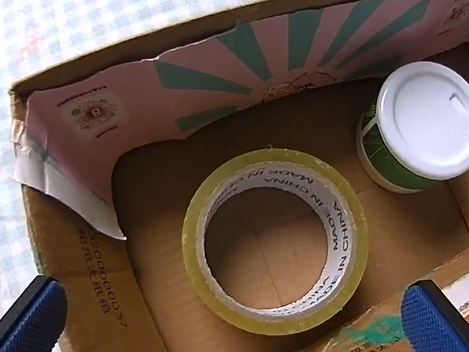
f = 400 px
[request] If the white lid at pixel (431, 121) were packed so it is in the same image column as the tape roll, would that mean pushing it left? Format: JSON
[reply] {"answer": "yes"}
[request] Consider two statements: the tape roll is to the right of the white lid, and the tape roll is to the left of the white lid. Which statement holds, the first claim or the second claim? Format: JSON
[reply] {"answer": "the second claim"}
